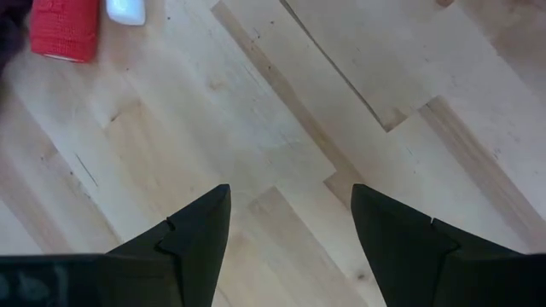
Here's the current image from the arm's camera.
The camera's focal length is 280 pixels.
If the robot kept only the left half of the image, would the white bottle at pixel (133,13) still be visible?
A) yes B) no
Answer: A)
If the gripper must move away from the red roll, should it shift left or right in this view?
A) right B) left
Answer: A)
Once the photo is flipped left to right, which side of the frame holds the red roll, left or right?
A) right B) left
Answer: A)
